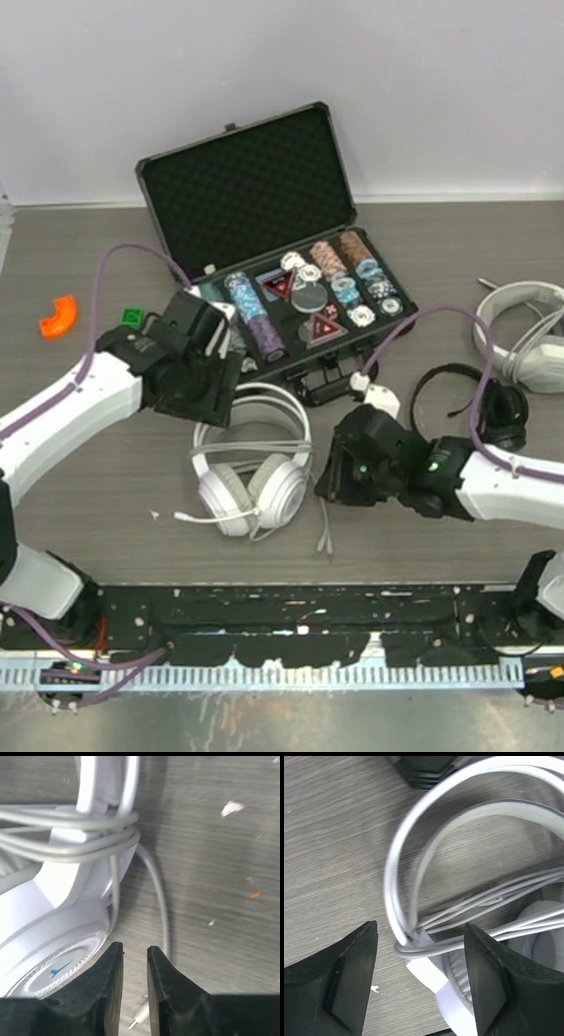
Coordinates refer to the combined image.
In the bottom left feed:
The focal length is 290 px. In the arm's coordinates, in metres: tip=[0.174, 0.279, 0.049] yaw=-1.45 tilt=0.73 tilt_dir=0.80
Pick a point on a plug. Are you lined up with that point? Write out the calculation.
Plug: pixel (140, 1016)
Spot straight below the gripper: (163, 929)
Gap right in the image ~ -0.018 m
Gap up in the image ~ -0.076 m
Image right, in the arm's axes = (cos(yaw), sin(yaw)) = (cos(-1.45), sin(-1.45)) = (0.121, -0.993)
Image up, in the arm's axes = (-sin(yaw), cos(yaw)) = (0.993, 0.121)
Move = gap right * image right + gap up * image up = -0.018 * (0.121, -0.993) + (-0.076) * (0.993, 0.121) = (-0.078, 0.009) m
New position = tip + move = (0.174, 0.279) + (-0.078, 0.009) = (0.096, 0.288) m
Distance to move = sqrt((-0.078)**2 + 0.009**2) = 0.079 m
Lined up (within 0.02 m)? 0.079 >= 0.02, so no
